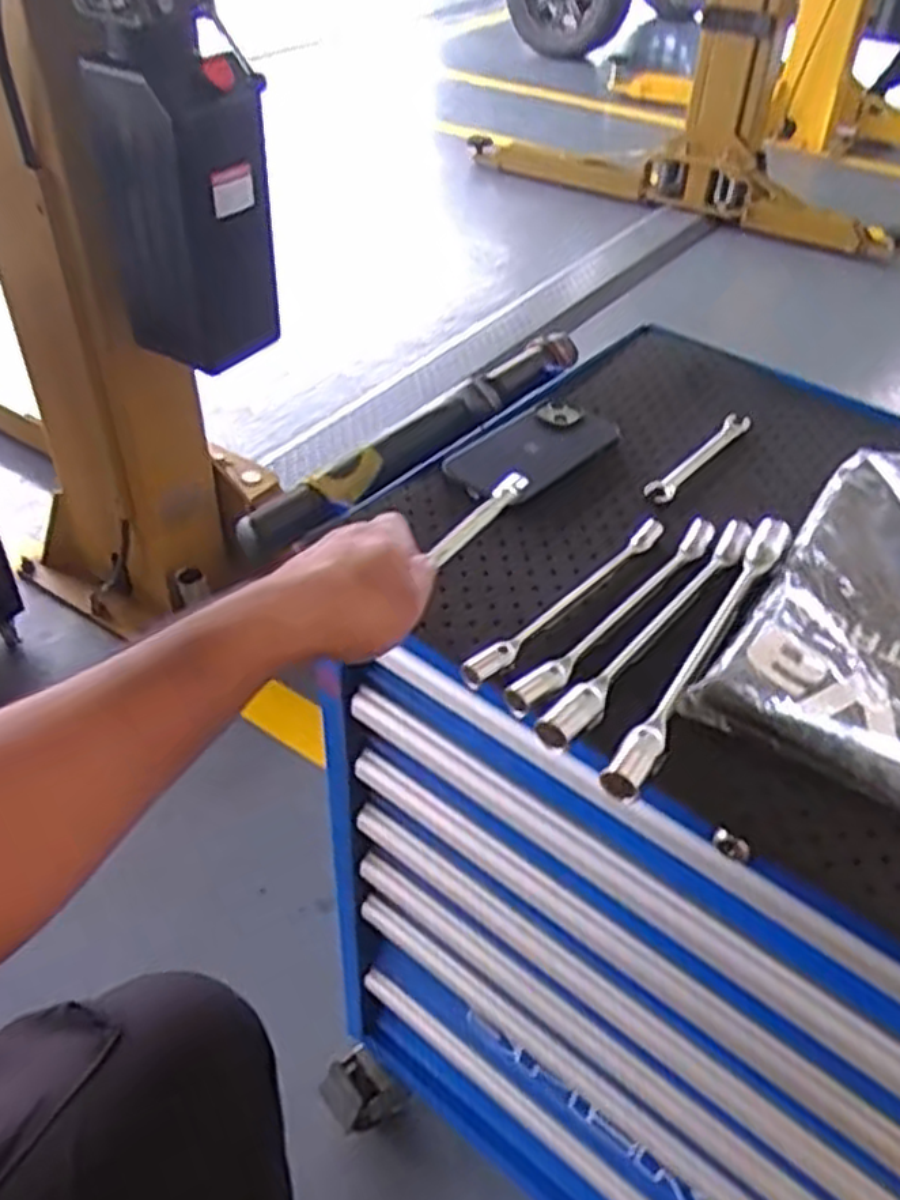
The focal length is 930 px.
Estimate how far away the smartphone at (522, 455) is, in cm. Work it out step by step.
Edges: (468, 495), (599, 416)
Actual size across the line of sight: about 12.1 cm
Apparent size = sqrt((599 - 468)^2 + (495 - 416)^2) = 153 px
Distance from the camera = focal length * actual size / apparent size = 930 * 12.1 / 153 = 73.5 cm
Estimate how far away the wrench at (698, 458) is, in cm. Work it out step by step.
Edges: (648, 502), (748, 417)
Actual size across the line of sight: about 10.4 cm
Apparent size = sqrt((748 - 648)^2 + (502 - 417)^2) = 131 px
Distance from the camera = focal length * actual size / apparent size = 930 * 10.4 / 131 = 73.8 cm
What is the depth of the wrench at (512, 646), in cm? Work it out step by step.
Edges: (464, 682), (663, 527)
Actual size across the line of sight: about 16.5 cm
Apparent size = sqrt((663 - 464)^2 + (682 - 527)^2) = 252 px
Distance from the camera = focal length * actual size / apparent size = 930 * 16.5 / 252 = 60.9 cm
